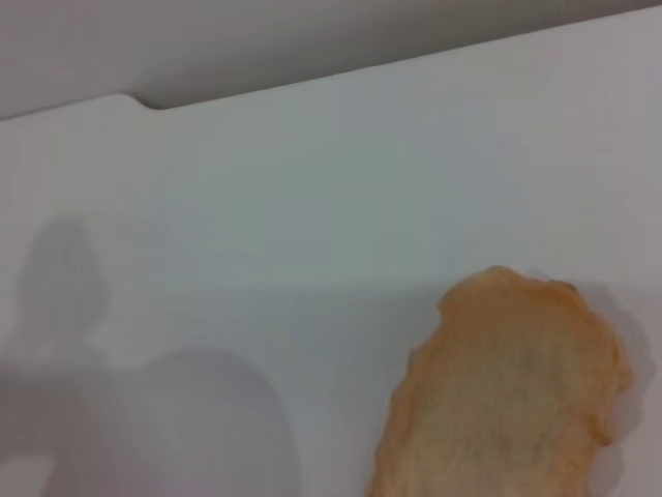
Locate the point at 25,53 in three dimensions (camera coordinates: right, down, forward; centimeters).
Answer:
(-20.8, -13.1, 42.0)

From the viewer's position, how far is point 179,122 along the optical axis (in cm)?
40.4

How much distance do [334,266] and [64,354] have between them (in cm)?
17.5

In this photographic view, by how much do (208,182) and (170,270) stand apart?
0.185 feet

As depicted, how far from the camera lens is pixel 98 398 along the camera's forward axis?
1.078ft

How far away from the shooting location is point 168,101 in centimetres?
44.0

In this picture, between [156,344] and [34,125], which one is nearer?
[156,344]

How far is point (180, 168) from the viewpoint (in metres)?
0.383

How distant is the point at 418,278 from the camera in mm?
268

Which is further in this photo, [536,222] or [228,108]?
[228,108]

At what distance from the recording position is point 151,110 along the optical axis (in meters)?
0.425

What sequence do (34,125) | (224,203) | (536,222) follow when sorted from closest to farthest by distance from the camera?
1. (536,222)
2. (224,203)
3. (34,125)

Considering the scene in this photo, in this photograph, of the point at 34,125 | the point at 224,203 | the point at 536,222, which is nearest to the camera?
the point at 536,222

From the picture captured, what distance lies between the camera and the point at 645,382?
0.208m

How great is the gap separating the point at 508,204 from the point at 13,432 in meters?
0.291

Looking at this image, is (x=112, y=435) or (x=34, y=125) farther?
(x=34, y=125)

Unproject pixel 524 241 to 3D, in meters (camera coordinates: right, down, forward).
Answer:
(0.075, -0.003, 0.252)

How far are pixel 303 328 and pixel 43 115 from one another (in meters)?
0.327

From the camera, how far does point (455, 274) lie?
26.0cm

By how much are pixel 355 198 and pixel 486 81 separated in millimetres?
83

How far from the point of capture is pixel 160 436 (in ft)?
0.975

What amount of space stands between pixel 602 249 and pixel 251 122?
0.702ft

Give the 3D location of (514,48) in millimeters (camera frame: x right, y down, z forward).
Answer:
(83, -95, 299)
